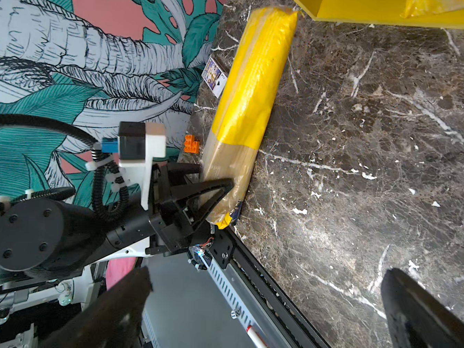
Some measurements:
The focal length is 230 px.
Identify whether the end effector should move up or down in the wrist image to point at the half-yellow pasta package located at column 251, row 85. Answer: up
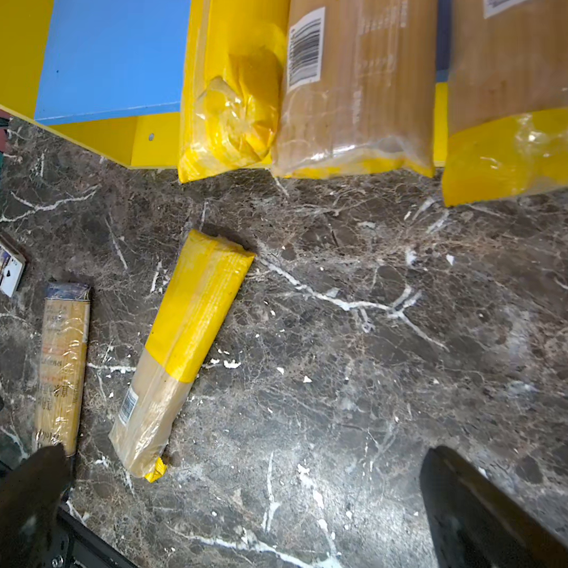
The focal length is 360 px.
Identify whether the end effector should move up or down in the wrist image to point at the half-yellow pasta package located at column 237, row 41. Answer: up
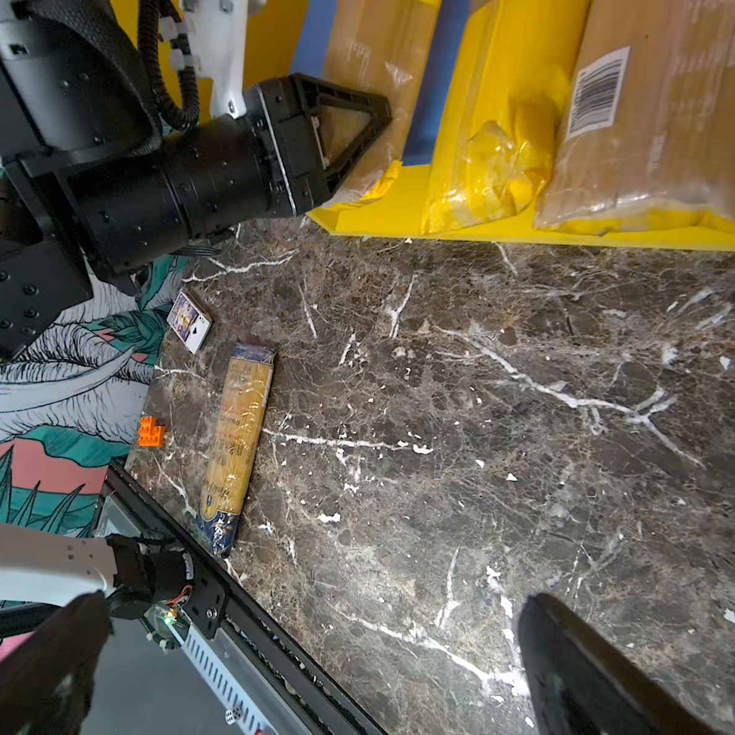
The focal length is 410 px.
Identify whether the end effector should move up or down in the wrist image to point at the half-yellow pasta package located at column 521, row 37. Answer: up
